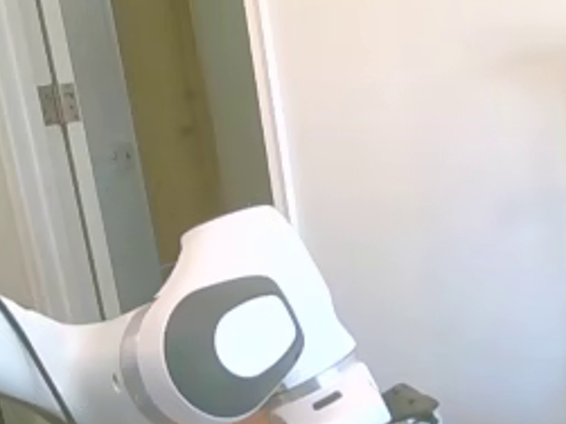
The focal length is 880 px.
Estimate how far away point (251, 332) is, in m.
0.566
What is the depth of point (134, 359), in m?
0.560
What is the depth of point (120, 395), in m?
0.576
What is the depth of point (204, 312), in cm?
54.9
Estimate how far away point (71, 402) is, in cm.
60.6
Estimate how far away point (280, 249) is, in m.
0.624
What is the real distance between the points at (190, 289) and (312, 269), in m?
0.107
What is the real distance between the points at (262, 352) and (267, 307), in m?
0.031
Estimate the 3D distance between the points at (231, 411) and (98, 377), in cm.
10.0
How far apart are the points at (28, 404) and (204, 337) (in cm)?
15.2
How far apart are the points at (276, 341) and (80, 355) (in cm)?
14.4
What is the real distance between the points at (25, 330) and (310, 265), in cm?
20.0
